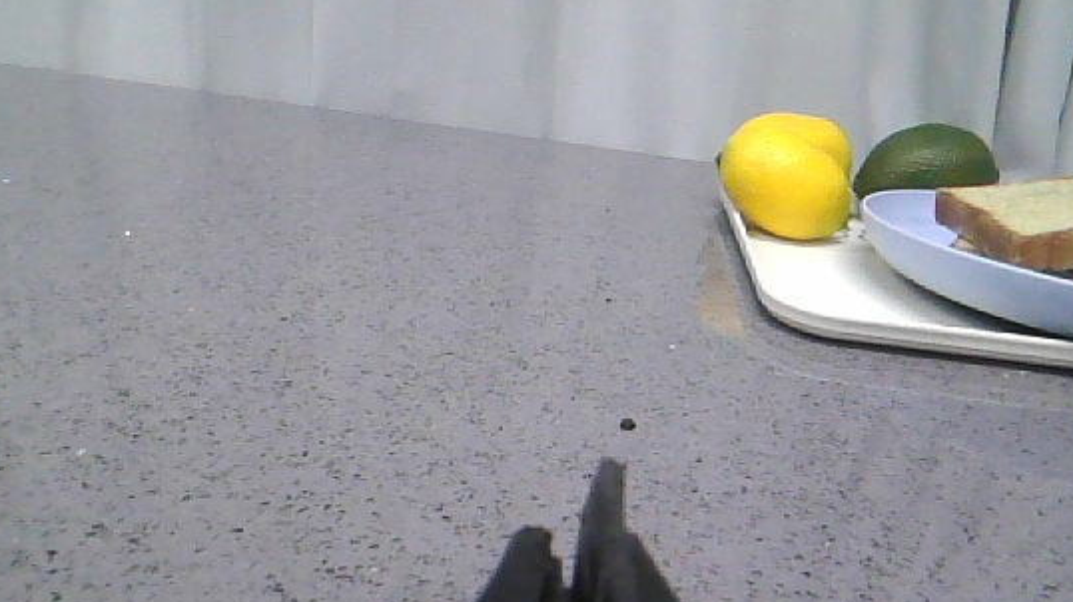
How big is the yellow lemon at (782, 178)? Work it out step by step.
Physical span ≈ 8.1 cm
Edge pixels: (739, 130), (832, 234)
Span in the image = √((832 − 739)² + (234 − 130)²) = 140 px
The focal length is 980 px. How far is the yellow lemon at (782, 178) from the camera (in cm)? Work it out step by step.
Distance = focal length × physical span ÷ span in the image = 980 × 8.1 ÷ 140 = 56.7 cm
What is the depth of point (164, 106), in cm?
69.8
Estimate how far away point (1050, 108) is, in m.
0.741
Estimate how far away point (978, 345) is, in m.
0.434
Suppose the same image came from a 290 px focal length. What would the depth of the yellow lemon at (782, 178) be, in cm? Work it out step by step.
Distance = focal length × physical span ÷ span in the image = 290 × 8.1 ÷ 140 = 16.8 cm
